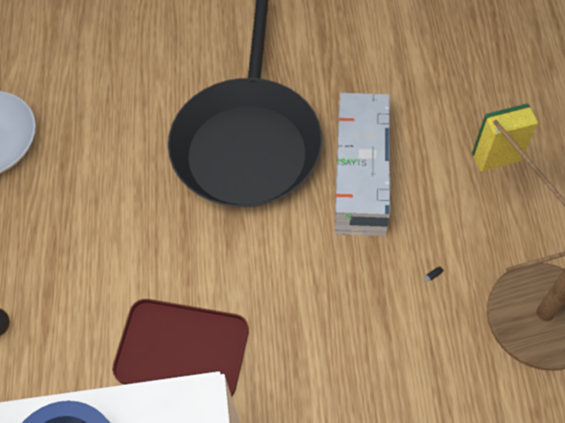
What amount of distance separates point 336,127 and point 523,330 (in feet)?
1.424

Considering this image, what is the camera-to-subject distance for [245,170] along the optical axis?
1241 mm

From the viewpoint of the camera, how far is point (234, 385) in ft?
3.501

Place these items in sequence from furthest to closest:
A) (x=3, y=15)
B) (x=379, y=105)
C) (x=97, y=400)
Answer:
(x=3, y=15)
(x=379, y=105)
(x=97, y=400)

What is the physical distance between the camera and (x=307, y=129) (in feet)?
4.113

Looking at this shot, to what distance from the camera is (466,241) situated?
1.174 m

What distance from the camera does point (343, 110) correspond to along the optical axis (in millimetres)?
1208

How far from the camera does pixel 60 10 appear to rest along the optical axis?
4.660 feet

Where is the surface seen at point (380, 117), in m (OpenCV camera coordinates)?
(0.150, -0.143, 1.199)

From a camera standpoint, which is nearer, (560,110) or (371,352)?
(371,352)

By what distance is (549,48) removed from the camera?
1.344m

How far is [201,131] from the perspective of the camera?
1279 mm

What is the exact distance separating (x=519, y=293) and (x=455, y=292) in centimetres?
9.0

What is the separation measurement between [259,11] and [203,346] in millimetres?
568

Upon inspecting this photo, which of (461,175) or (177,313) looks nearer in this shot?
(177,313)

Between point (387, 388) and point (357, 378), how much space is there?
4.3cm

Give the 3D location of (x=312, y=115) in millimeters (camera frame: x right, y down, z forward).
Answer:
(48, -151, 1241)
